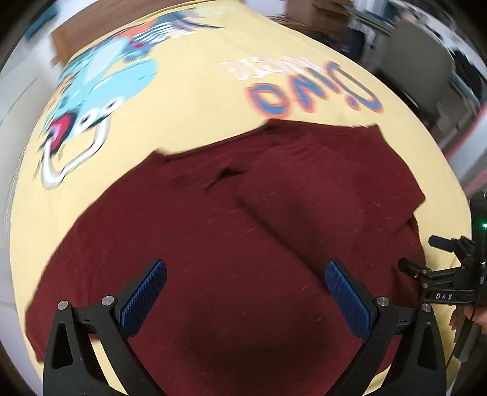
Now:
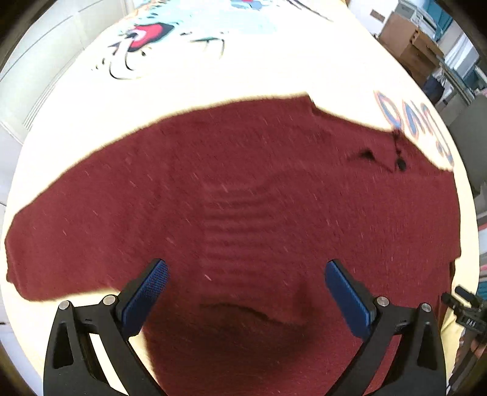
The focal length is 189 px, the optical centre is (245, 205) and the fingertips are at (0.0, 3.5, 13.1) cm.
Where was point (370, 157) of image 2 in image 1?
[232, 173]
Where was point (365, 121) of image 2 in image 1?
[226, 135]
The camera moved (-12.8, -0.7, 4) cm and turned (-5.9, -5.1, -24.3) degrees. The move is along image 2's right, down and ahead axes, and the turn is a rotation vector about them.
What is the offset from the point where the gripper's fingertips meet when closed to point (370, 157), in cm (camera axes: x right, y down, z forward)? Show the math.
Same point in image 1: (232, 173)
Lens distortion: too large to triangulate
Depth ≈ 18.3 cm
Right of the camera ≈ 14.8 cm
Down from the camera ≈ -5.7 cm
From the fingertips = (right, down, depth) - fingertips = (14.8, -5.7, 18.3) - (0.0, 3.5, 13.1) = (14.8, -9.2, 5.2) cm
Between the fingers? no
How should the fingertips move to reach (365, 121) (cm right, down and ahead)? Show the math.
Same point in image 1: (226, 135)
Lens distortion: too large to triangulate
Depth ≈ 21.0 cm
Right of the camera ≈ 17.1 cm
Down from the camera ≈ -12.1 cm
From the fingertips = (right, down, depth) - fingertips = (17.1, -12.1, 21.0) - (0.0, 3.5, 13.1) = (17.1, -15.6, 7.9) cm
Between the fingers? no
